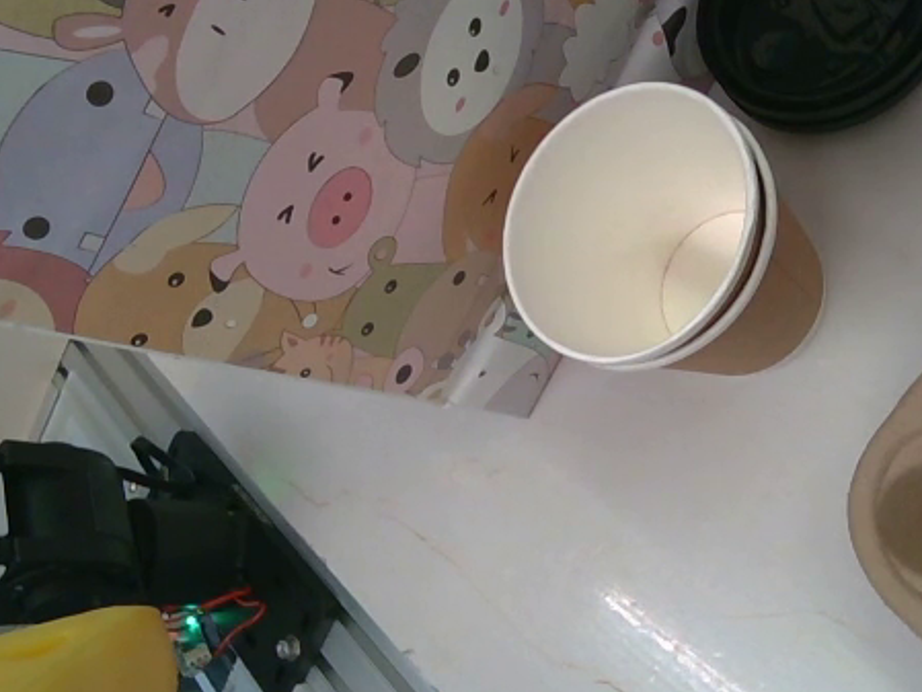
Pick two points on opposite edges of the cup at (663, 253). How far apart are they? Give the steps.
True size ≈ 8.5 cm
Edges: (663, 85), (663, 366)
Size in pixels = 366 - 85 = 281 px
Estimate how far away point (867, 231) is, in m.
0.304
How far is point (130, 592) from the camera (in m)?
0.407
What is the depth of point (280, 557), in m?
0.456
